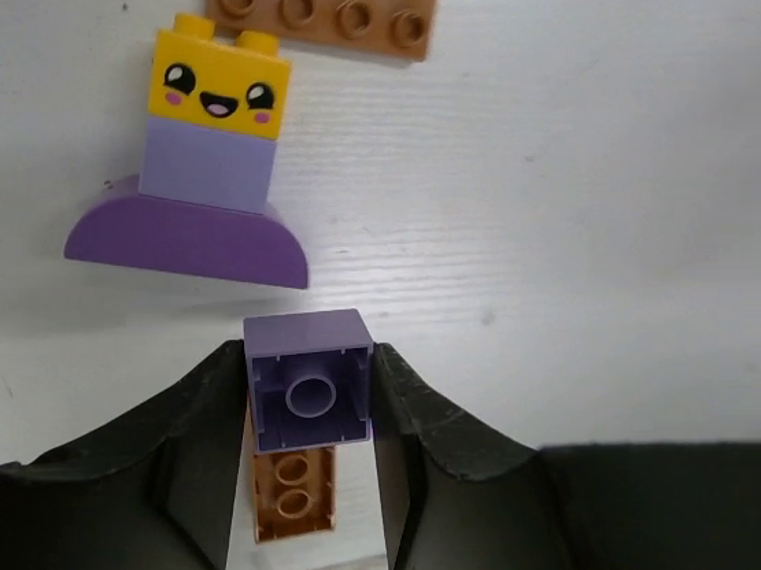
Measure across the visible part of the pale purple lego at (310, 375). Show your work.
Physical size ≈ 3.6 cm
Edge pixels: (305, 313), (317, 445)
Size in the image = √((317 - 305)² + (445 - 313)²) = 133 px
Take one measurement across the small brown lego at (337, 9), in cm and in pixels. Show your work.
Physical size ≈ 6.4 cm
Edge pixels: (206, 9), (435, 9)
Size in the image = 435 - 206 = 229 px
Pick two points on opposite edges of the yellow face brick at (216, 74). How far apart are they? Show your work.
Physical size ≈ 3.1 cm
Edge pixels: (154, 62), (287, 88)
Size in the image = √((287 - 154)² + (88 - 62)²) = 136 px
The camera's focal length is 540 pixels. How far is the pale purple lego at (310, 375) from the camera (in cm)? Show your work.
Depth = focal length × physical size / size in the image = 540 × 3.6 / 133 = 14.6 cm
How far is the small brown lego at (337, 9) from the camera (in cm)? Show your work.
Depth = focal length × physical size / size in the image = 540 × 6.4 / 229 = 15.1 cm
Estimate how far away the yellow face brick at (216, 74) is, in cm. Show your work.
Depth = focal length × physical size / size in the image = 540 × 3.1 / 136 = 12.3 cm
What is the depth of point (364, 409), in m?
0.14
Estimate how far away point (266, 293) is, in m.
0.18
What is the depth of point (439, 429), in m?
0.09
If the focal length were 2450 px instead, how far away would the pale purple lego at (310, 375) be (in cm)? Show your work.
Depth = focal length × physical size / size in the image = 2450 × 3.6 / 133 = 66.3 cm
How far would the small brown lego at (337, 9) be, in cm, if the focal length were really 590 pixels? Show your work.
Depth = focal length × physical size / size in the image = 590 × 6.4 / 229 = 16.5 cm
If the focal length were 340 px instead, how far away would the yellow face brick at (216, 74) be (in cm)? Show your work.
Depth = focal length × physical size / size in the image = 340 × 3.1 / 136 = 7.8 cm
